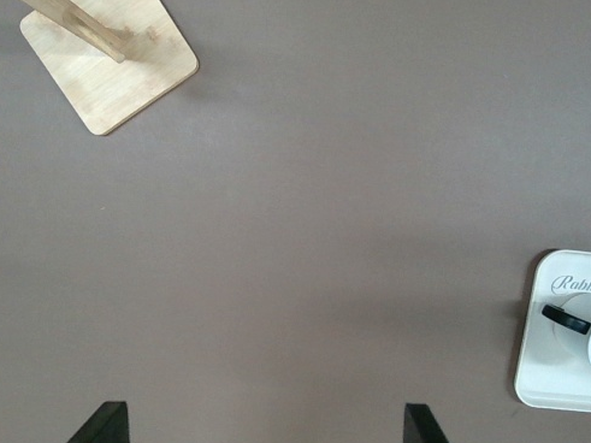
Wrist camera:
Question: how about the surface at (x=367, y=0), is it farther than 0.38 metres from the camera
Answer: yes

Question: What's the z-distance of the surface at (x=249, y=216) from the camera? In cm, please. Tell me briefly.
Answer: In this image, the depth of the surface at (x=249, y=216) is roughly 60.5 centimetres.

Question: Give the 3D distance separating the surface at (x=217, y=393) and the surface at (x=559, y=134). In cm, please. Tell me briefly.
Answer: The straight-line distance between the surface at (x=217, y=393) and the surface at (x=559, y=134) is 56.3 centimetres.

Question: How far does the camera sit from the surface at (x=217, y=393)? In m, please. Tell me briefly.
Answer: The distance between the lens and the surface at (x=217, y=393) is 0.630 metres.

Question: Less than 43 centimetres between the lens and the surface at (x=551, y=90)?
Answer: no

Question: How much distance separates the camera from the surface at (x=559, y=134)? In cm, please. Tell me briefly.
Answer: Looking through the camera, the surface at (x=559, y=134) is about 59.4 centimetres away.

